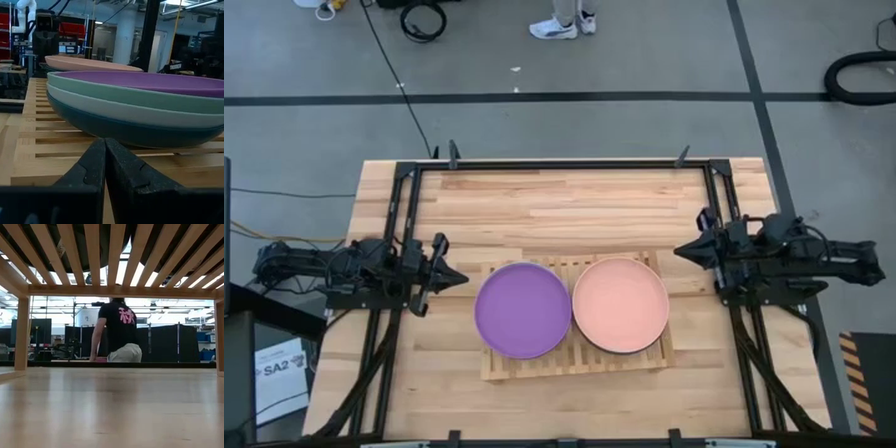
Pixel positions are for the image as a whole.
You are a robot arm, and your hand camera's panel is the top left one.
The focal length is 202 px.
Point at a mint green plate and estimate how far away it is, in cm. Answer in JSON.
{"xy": [138, 96], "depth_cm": 13.8}
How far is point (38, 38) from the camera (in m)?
0.53
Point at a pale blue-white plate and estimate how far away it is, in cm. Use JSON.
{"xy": [125, 111], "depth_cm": 14.2}
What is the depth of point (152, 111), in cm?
13.8
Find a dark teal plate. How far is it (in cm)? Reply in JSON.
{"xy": [138, 129], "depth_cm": 14.5}
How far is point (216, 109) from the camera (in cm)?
14.3
